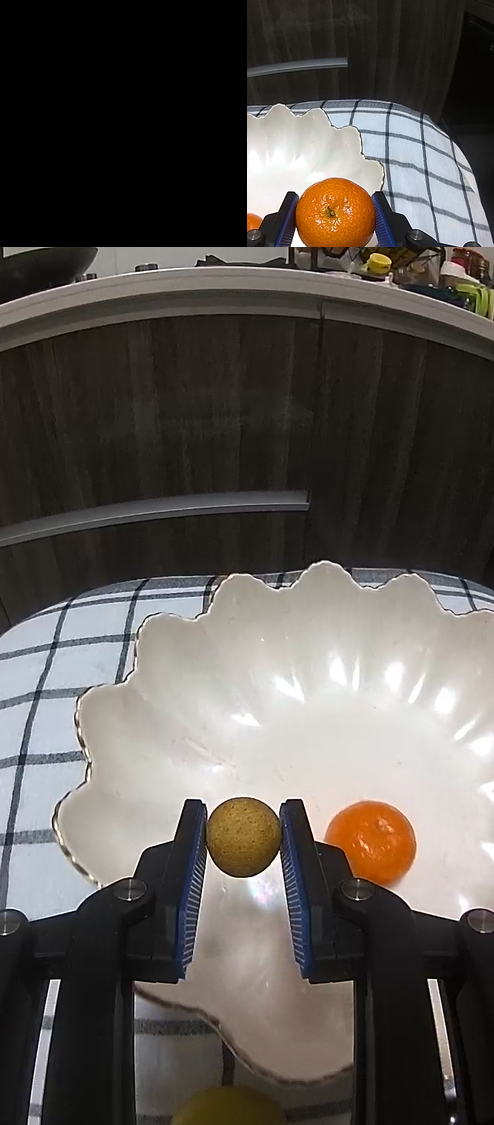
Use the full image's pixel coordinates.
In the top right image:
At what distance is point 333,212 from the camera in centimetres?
8.7

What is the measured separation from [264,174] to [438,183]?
245mm

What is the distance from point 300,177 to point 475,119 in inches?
22.92

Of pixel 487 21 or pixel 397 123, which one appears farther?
pixel 487 21

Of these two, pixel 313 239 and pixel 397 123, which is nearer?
pixel 313 239

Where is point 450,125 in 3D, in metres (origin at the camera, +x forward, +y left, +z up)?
(0.792, -0.331, -0.004)

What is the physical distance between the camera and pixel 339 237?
0.081 m

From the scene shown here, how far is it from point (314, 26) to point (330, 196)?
0.622 m

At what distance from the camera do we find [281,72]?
25.88 inches

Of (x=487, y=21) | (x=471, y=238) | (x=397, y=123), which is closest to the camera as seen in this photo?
(x=471, y=238)

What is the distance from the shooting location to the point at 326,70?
0.690 m

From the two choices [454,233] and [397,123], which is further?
[397,123]

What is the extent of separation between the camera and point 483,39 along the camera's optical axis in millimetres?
499

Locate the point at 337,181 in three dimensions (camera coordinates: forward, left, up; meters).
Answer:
(0.102, 0.017, -0.030)

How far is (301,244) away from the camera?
185mm

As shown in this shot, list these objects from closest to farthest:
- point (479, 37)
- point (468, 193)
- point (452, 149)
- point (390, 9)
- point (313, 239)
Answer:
1. point (313, 239)
2. point (468, 193)
3. point (452, 149)
4. point (479, 37)
5. point (390, 9)

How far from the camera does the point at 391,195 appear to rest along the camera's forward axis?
0.805 feet

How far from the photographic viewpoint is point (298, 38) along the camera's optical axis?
1.961 feet

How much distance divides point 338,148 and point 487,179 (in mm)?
532

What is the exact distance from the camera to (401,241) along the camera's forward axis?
0.234ft

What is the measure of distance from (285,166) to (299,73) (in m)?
0.502

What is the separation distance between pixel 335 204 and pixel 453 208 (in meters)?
0.202

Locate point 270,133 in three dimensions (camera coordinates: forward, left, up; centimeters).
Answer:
(26.7, 14.4, -1.3)
